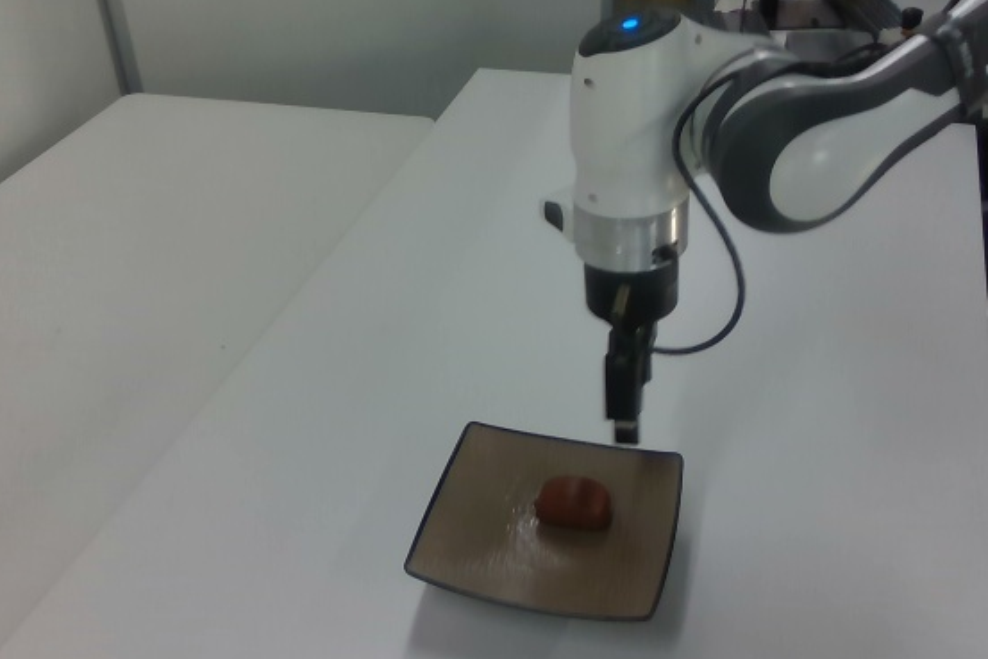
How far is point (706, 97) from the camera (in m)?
0.767
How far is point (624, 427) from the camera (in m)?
0.905
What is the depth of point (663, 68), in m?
0.740
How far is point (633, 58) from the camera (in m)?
0.734
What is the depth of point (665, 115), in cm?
75.6
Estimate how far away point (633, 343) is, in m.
0.872
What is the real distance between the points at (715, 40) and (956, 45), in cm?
15.3
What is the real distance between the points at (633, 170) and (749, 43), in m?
0.120
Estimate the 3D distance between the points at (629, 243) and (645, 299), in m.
0.057
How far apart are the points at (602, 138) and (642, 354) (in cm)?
20.2
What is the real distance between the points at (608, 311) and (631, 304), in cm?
2.1
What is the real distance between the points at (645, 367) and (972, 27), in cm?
33.8
